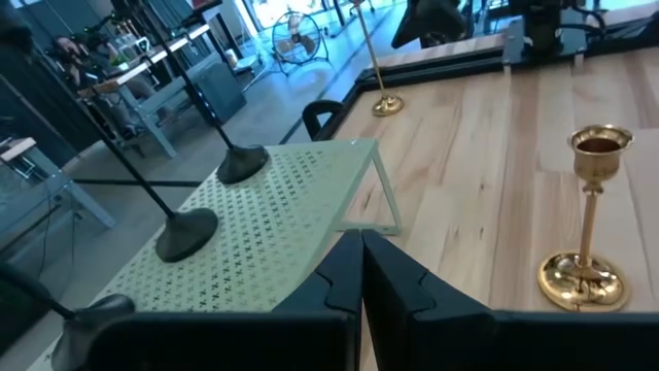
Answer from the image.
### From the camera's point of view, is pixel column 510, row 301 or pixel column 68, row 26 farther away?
pixel column 68, row 26

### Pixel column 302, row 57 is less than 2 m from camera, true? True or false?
false

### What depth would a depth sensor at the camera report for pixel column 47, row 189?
2.42 m

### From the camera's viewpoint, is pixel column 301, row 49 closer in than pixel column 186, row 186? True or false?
false

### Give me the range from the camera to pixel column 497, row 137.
0.52 m

